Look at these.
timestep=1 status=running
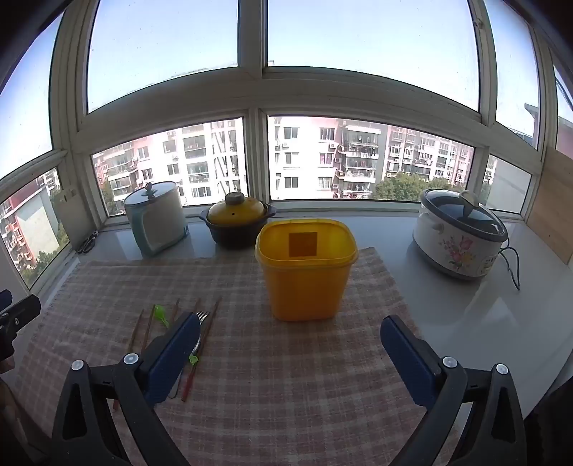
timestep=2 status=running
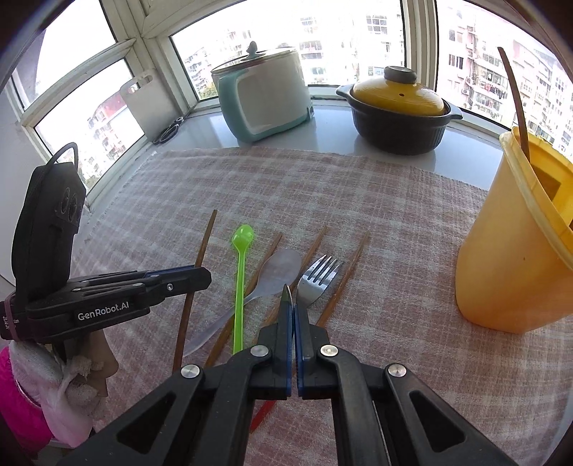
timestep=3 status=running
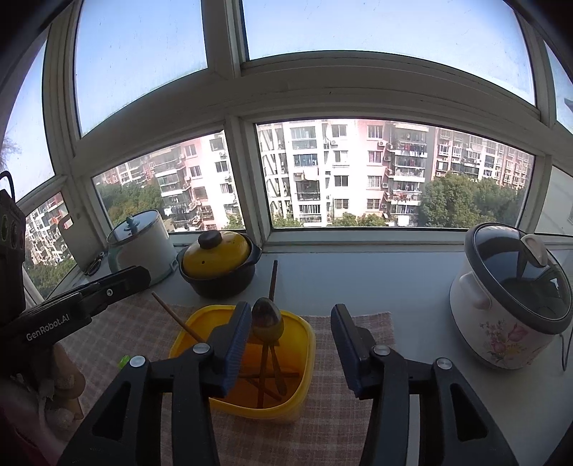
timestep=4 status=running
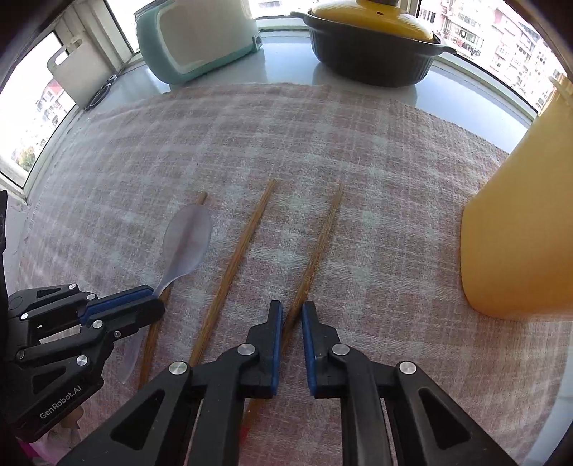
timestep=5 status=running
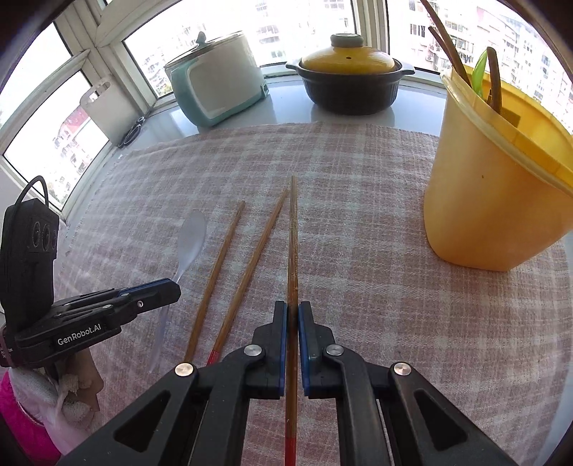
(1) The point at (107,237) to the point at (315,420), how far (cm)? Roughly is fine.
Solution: 40 centimeters
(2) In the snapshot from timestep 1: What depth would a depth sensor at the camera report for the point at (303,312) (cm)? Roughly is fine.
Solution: 35 centimeters
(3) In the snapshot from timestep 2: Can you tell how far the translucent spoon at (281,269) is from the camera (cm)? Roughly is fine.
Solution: 22 centimeters
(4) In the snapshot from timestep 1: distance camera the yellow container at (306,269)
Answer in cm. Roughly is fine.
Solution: 28 centimeters
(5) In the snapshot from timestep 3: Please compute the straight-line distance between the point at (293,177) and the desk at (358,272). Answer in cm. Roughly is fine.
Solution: 27 centimeters
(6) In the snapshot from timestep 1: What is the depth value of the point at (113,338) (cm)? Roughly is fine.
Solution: 31 centimeters
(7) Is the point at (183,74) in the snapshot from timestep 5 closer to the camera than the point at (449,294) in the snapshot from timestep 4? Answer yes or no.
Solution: no
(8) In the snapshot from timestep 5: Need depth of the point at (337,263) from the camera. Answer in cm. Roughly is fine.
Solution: 19 centimeters
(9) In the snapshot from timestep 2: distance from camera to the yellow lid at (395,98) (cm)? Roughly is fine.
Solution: 21 centimeters
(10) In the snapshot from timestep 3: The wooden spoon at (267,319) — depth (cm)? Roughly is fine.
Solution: 22 centimeters
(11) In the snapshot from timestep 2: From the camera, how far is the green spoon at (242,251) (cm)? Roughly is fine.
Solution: 23 centimeters
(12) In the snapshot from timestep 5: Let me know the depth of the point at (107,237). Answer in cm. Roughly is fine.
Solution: 28 centimeters
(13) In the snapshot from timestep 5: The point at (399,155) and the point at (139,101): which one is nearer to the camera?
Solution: the point at (399,155)
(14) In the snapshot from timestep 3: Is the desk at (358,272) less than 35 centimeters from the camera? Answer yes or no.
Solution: no
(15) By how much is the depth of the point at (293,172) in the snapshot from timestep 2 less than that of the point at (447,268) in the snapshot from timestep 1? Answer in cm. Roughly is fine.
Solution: 13 centimeters
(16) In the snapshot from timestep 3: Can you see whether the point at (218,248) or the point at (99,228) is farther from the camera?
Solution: the point at (99,228)
